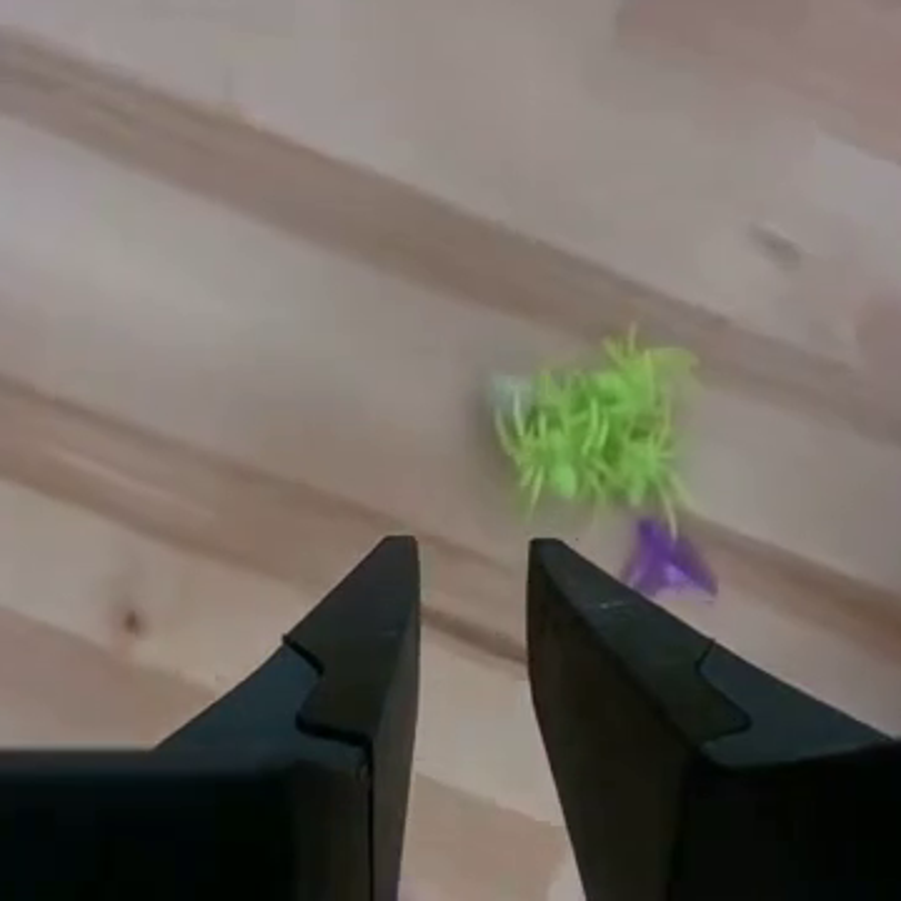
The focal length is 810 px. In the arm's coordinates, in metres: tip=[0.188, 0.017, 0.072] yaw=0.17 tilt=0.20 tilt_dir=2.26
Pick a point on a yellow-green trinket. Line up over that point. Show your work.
Yellow-green trinket: at (599, 431)
Where the gripper would land: (493, 460)
Error right in the image ≈ 0.024 m
Error up in the image ≈ 0.008 m
Image right, in the arm's axes = (cos(yaw), sin(yaw)) = (cos(0.17), sin(0.17)) = (0.986, 0.169)
Image up, in the arm's axes = (-sin(yaw), cos(yaw)) = (-0.169, 0.986)
Move = error right · image right + error up · image up = 0.024 · (0.986, 0.169) + 0.008 · (-0.169, 0.986) = (0.022, 0.012) m
Target = tip + move = (0.188, 0.017) + (0.022, 0.012) = (0.210, 0.029) m
Distance to move = √(0.022² + 0.012²) = 0.025 m
Lined up before moving (within 0.02 m)? 0.025 ≥ 0.02, so no
